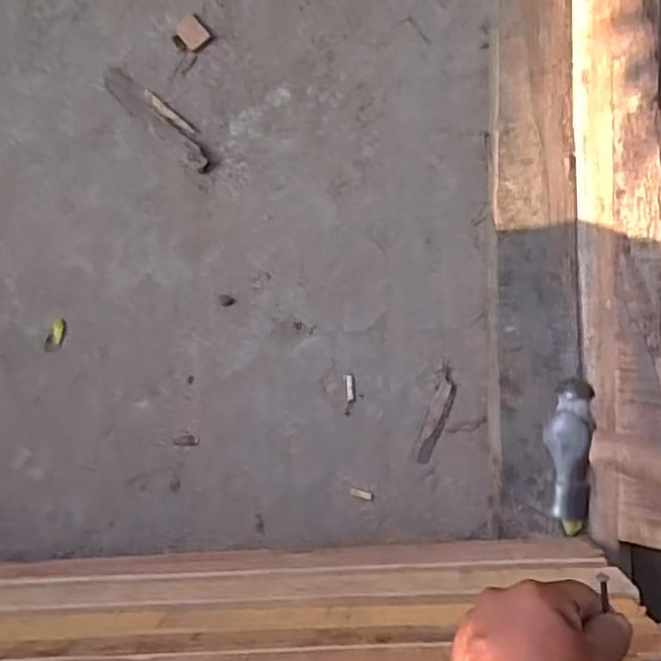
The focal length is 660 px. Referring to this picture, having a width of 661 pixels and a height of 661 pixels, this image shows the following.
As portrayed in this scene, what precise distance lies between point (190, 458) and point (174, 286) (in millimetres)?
265

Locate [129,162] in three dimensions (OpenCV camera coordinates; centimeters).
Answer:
(-31.8, -26.5, 103.7)

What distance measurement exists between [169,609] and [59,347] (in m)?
0.519

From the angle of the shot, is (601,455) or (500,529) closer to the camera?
(601,455)

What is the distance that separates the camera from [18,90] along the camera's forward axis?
107.3 centimetres

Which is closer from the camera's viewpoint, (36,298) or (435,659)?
(435,659)

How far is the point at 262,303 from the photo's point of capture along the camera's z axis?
1.007m

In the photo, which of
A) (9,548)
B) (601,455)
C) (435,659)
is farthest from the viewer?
(9,548)

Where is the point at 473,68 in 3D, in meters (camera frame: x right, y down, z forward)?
(0.214, -0.394, 0.989)

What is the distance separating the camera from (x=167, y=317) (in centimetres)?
102.8

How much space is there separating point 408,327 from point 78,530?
1.909 feet

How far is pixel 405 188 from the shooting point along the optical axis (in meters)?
0.997

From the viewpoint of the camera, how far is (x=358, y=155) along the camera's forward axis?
3.334ft

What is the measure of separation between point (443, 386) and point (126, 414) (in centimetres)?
49.0

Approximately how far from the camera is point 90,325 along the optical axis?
104.5 cm

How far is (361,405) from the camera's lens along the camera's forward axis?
0.981 metres

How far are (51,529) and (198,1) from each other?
85.4 cm

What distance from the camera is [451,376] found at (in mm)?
960

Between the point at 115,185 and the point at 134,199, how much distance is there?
0.038 metres

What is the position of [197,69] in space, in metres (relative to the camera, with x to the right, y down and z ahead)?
(-0.211, -0.416, 1.048)

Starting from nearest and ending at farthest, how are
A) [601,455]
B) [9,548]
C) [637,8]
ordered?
[601,455]
[637,8]
[9,548]

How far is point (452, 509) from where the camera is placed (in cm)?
94.6
